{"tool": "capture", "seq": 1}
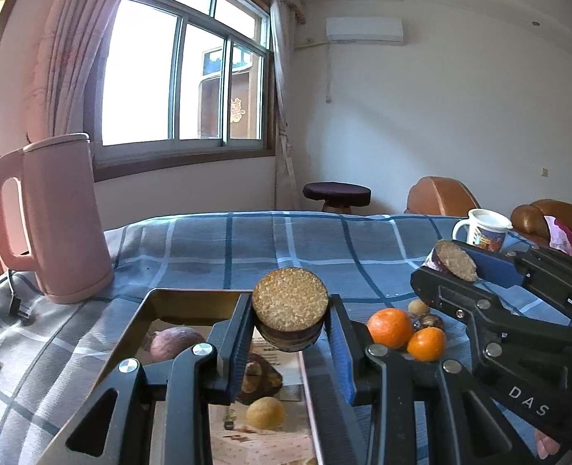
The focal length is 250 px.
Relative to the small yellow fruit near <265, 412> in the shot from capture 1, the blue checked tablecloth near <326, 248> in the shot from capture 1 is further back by 27.9 cm.
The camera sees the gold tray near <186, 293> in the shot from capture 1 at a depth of 24.1 cm.
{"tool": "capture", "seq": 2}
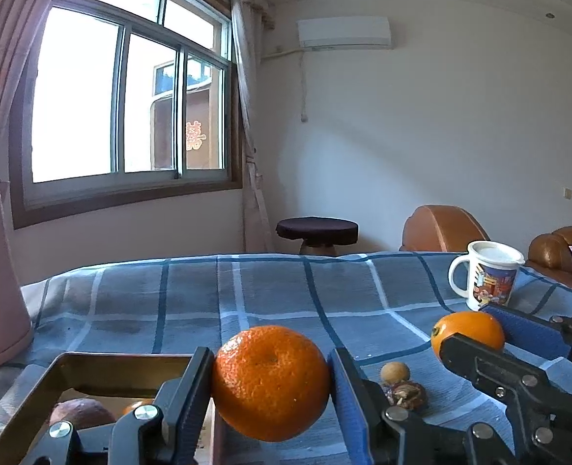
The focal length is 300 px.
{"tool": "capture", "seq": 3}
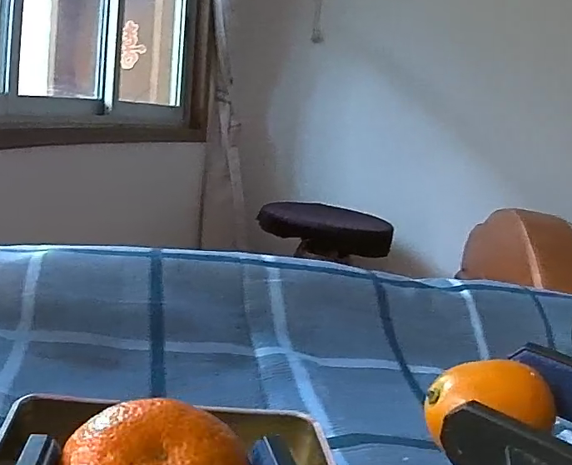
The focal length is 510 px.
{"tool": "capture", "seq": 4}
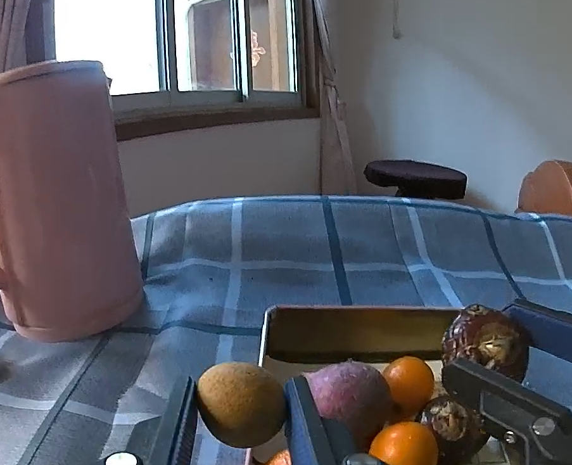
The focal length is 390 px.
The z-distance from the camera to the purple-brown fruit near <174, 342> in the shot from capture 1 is 16.7 cm.
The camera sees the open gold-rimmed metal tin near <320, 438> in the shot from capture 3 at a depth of 22.7 cm.
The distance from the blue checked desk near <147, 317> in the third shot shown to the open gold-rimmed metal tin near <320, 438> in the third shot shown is 20.3 cm.
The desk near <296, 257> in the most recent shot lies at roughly 39.7 cm from the camera.
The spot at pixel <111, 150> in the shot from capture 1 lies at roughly 94.5 cm from the camera.
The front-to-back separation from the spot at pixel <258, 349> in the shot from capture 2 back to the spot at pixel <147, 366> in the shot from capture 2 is 10.8 cm.
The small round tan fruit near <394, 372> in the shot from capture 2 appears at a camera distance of 23.6 cm.
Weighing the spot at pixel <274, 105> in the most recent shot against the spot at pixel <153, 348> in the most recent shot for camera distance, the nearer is the spot at pixel <153, 348> in the most recent shot.
